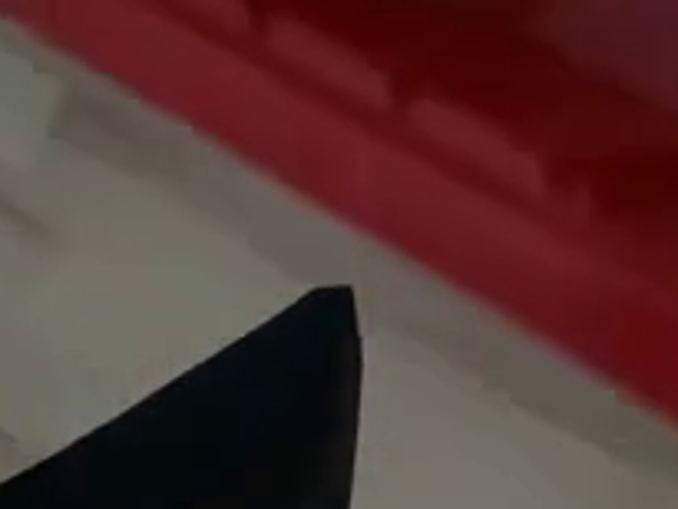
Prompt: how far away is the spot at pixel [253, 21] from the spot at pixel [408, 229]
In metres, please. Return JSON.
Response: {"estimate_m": 0.053}

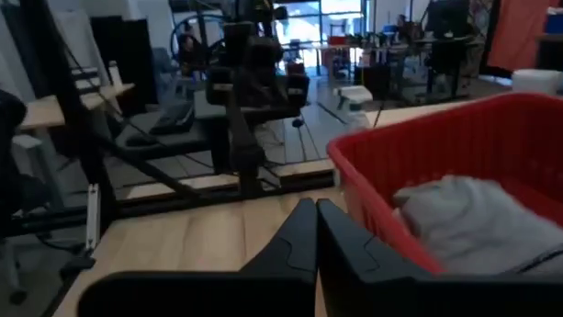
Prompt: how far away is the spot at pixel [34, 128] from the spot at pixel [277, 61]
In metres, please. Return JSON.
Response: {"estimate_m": 2.313}

